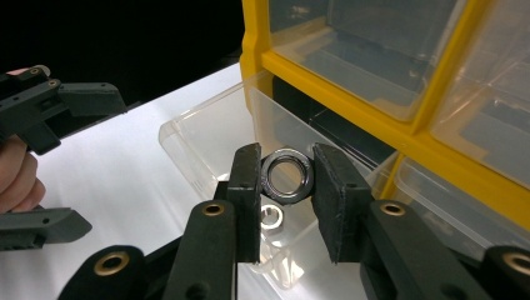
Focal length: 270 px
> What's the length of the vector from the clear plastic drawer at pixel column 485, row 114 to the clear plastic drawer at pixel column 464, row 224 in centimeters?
5.3
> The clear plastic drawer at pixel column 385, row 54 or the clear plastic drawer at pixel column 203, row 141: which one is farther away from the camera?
clear plastic drawer at pixel column 203, row 141
